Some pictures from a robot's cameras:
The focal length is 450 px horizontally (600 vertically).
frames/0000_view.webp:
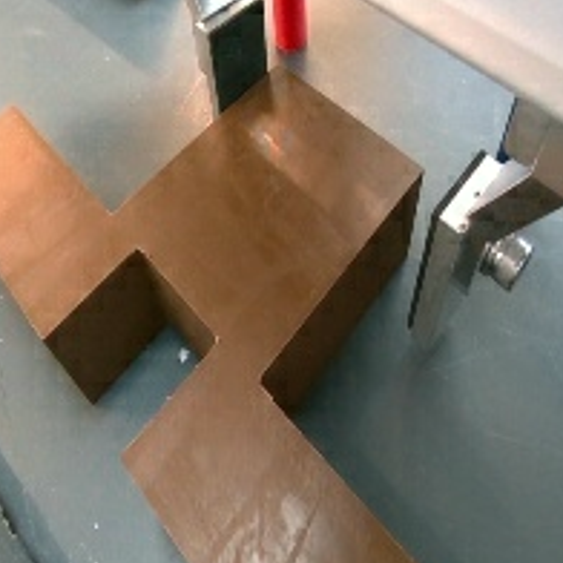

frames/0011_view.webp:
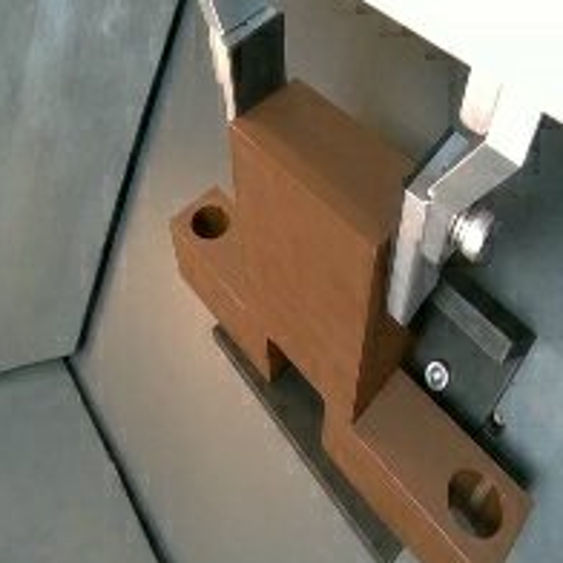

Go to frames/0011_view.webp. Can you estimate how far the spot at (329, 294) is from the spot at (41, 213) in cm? roughly 28.6 cm
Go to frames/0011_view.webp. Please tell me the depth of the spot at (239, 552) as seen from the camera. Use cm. roughly 26.7 cm
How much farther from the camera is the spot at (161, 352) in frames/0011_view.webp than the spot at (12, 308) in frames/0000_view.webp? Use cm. 15.9 cm
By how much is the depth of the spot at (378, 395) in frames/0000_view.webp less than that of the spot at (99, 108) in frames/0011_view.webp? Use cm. 19.0 cm
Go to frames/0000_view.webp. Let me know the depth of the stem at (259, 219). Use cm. roughly 12.7 cm
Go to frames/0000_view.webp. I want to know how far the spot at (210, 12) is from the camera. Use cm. roughly 15.3 cm
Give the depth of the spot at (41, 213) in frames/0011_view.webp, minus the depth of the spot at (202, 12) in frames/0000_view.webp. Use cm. 19.5 cm
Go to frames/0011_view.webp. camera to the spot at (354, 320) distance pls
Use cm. roughly 13.7 cm
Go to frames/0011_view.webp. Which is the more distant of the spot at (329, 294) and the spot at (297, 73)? the spot at (297, 73)
